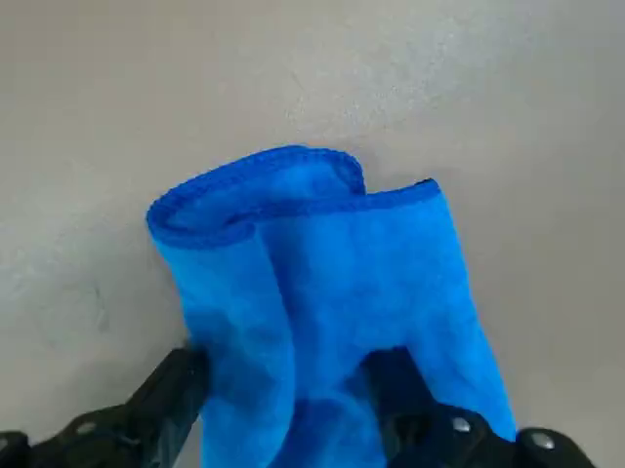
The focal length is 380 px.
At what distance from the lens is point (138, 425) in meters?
0.09

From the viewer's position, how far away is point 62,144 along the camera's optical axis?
0.465 feet

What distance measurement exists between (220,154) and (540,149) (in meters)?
0.13

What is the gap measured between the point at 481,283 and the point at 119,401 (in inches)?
6.38

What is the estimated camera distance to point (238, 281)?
0.410ft

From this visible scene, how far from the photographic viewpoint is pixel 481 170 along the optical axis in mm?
153

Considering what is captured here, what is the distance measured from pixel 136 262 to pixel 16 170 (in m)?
0.06

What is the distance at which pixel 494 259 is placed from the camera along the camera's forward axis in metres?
0.16

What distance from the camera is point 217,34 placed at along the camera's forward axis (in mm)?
139

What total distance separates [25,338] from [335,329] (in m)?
0.13

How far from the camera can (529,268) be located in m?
0.16

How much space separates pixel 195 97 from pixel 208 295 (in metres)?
0.07

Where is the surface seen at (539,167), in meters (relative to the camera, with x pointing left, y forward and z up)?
(-0.092, 0.154, 0.029)

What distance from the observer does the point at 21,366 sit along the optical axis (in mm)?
154

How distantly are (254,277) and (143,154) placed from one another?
67mm

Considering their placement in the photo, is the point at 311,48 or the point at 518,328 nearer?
the point at 311,48

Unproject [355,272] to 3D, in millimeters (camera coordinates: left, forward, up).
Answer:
(-14, 133, -12)

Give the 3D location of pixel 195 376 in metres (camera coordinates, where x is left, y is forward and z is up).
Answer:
(0.039, 0.122, -0.045)

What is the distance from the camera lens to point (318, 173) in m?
0.14

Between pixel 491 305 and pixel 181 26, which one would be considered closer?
pixel 181 26

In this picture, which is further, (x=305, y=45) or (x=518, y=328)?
(x=518, y=328)
